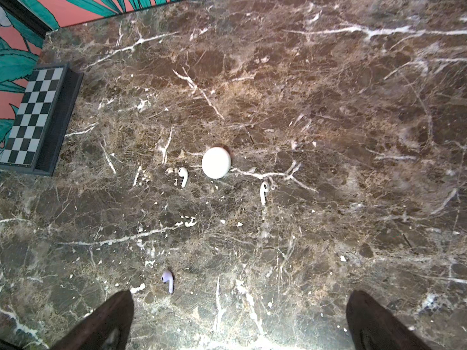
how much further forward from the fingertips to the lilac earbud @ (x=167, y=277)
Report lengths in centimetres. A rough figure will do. 18 centimetres forward.
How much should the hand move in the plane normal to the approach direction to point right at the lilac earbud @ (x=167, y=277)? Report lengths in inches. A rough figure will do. You'd move 4 inches left and 8 inches down.
